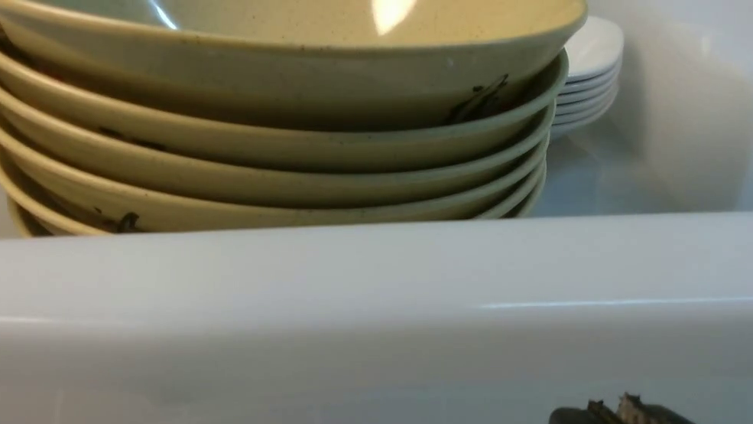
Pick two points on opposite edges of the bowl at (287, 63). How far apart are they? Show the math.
Real size: about 13.9 cm
Opposite edges: (40, 65), (547, 65)
Size in pixels = 547 - 40 = 507 px
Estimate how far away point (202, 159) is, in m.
0.182
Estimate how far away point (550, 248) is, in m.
0.122
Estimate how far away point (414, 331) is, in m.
0.111
